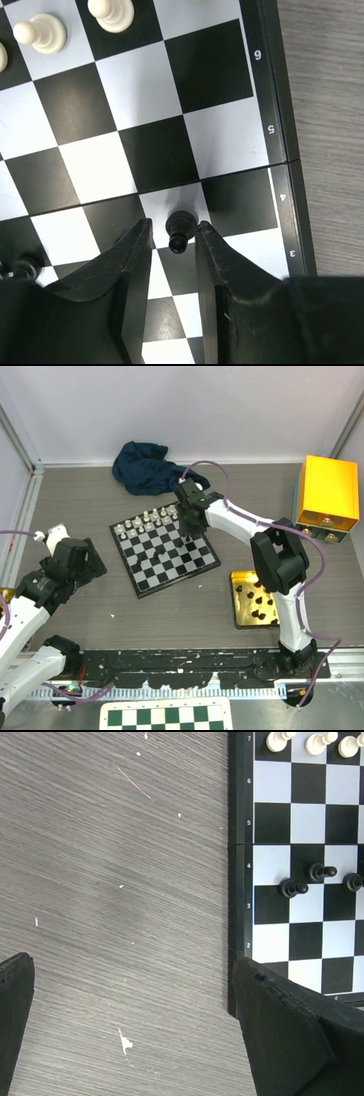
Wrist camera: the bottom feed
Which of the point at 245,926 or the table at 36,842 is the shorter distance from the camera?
the table at 36,842
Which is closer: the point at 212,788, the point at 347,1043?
the point at 347,1043
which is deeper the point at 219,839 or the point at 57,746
the point at 219,839
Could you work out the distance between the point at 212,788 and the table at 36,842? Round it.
6 inches
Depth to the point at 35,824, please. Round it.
10 inches
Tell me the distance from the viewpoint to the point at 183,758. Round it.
11 inches
